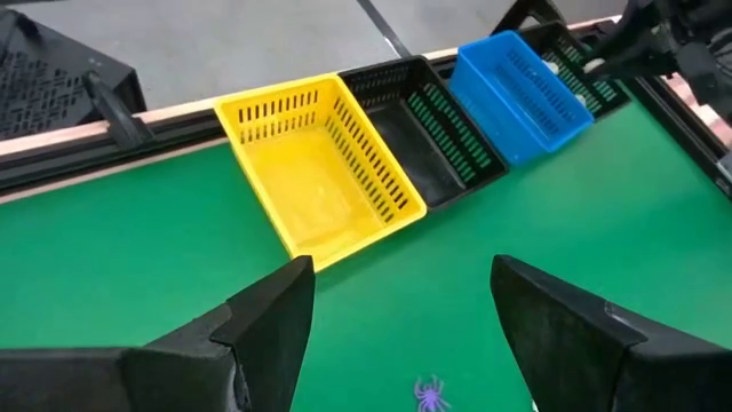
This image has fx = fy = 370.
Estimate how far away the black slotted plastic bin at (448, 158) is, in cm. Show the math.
True size ≈ 15.7 cm
Edge pixels: (384, 63), (470, 191)
Size in pixels = √((470 - 384)² + (191 - 63)²) = 154 px
Distance from the camera = focal length · true size / size in pixels = 370 · 15.7 / 154 = 37.7 cm
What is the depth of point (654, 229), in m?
0.48
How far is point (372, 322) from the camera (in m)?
0.30
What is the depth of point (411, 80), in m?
0.40
